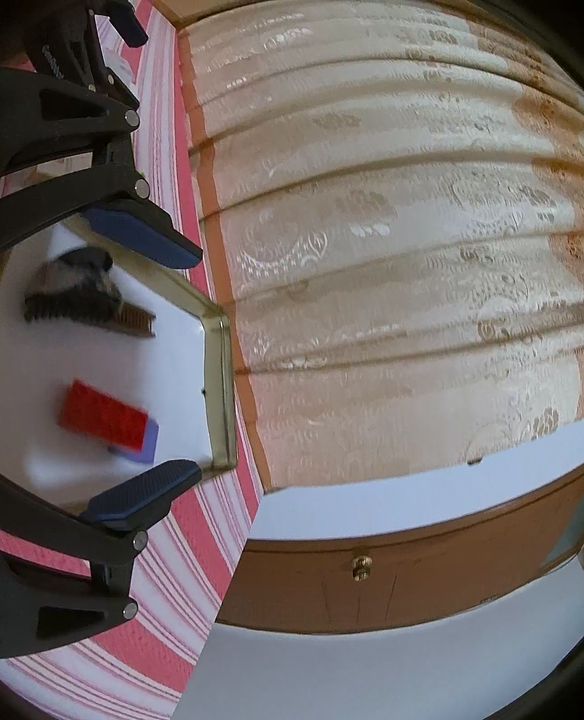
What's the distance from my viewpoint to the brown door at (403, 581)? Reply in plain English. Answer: The camera is 62.7cm from the brown door at (403, 581).
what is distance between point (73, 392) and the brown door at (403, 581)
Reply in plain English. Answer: My estimate is 102.1cm.
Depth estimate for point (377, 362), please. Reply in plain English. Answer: Point (377, 362) sits about 39.0cm away.
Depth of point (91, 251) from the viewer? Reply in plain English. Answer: Maybe 14.8cm.
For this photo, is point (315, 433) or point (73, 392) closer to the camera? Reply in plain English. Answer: Looks like point (73, 392).
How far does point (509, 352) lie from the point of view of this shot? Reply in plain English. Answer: Estimated at 31.2cm.
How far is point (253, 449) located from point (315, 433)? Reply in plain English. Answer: I'd say 13.0cm.
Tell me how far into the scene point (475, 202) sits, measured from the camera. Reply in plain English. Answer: 28.7cm, roughly.
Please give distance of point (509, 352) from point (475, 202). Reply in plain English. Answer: Roughly 23.6cm in a straight line.
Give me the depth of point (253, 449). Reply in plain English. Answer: Depth: 51.2cm.
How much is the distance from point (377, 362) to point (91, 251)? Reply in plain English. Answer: Close to 37.7cm.
